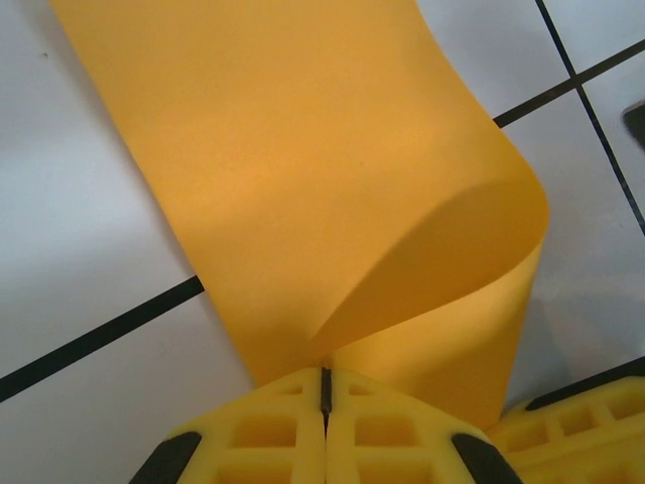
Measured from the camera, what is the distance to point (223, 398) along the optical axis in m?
0.088

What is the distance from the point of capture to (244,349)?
0.296 ft

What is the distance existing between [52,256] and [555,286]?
5.52 inches

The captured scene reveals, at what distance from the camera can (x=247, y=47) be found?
0.318 feet

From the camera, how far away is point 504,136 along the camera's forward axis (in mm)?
126

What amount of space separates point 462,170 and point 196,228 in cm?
7.6

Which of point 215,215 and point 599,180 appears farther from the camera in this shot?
point 599,180

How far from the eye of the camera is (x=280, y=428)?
0.072m

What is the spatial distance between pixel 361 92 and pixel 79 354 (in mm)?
91

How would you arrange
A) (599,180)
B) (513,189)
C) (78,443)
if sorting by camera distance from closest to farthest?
(78,443), (513,189), (599,180)

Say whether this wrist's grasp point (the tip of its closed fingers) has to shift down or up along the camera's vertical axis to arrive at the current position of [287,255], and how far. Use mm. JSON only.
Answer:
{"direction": "up", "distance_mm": 32}

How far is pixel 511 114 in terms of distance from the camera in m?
0.131

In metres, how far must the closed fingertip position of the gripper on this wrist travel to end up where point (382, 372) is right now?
0.016

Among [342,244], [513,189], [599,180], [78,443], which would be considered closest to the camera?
[78,443]

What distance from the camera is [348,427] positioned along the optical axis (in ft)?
0.219

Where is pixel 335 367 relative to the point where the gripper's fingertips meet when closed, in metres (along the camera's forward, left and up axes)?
(0.002, -0.002, 0.005)

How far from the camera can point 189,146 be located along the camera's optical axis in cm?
9.0

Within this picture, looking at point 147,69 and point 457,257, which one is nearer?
point 147,69

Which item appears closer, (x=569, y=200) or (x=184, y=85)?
(x=184, y=85)

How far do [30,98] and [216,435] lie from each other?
76mm

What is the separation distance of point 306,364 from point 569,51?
147 millimetres

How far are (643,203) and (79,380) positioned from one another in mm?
192

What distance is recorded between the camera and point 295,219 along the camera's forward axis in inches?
3.78

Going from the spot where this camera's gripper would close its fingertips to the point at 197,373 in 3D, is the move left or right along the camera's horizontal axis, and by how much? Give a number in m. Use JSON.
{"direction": "left", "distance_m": 0.028}

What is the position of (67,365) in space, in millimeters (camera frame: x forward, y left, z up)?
(78, 50, -24)

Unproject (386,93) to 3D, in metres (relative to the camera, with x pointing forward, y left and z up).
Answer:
(0.110, -0.018, 0.042)

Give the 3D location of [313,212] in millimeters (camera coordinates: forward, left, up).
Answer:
(98, 2, 8)
